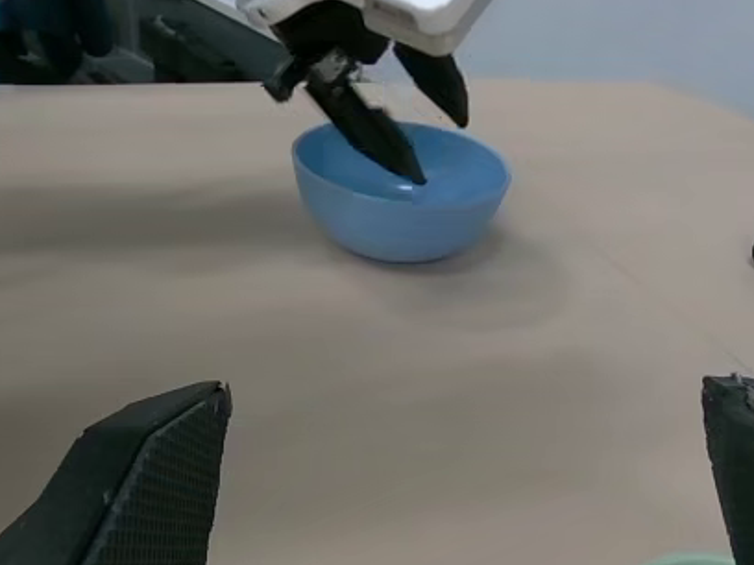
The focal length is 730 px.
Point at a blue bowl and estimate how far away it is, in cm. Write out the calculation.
Pixel: (385, 231)
Opposite edges: (302, 192), (505, 192)
Apparent span = 505 - 302 = 203 px
Physical span ≈ 11.5 cm
Distance from the camera = focal length · physical span / apparent span = 730 · 11.5 / 203 = 41.4 cm
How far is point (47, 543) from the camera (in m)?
0.063
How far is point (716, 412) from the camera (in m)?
0.098
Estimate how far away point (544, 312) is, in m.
0.407
